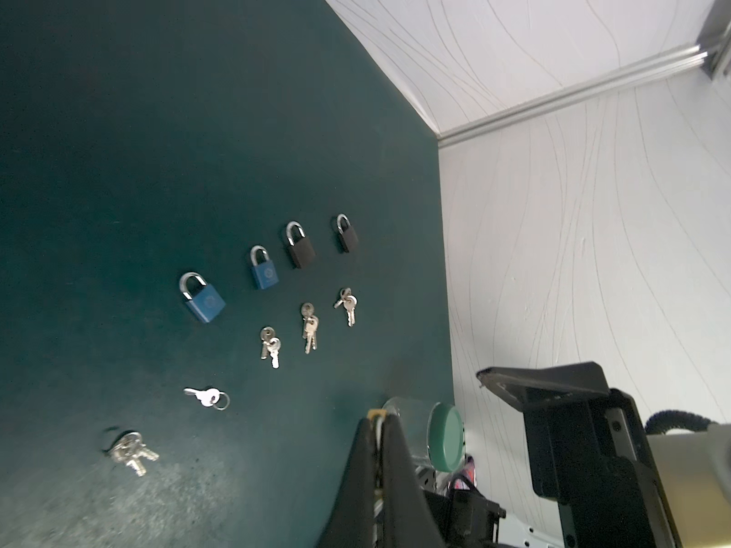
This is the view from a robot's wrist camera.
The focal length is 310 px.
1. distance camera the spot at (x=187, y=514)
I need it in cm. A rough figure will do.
26 cm.
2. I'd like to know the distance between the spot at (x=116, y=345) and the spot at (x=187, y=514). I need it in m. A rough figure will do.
0.14 m.
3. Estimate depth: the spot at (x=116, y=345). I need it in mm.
230 mm.
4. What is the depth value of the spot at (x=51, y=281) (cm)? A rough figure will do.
20 cm.
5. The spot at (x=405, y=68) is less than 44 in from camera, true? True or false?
True.
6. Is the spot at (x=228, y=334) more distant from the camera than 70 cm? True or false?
False.
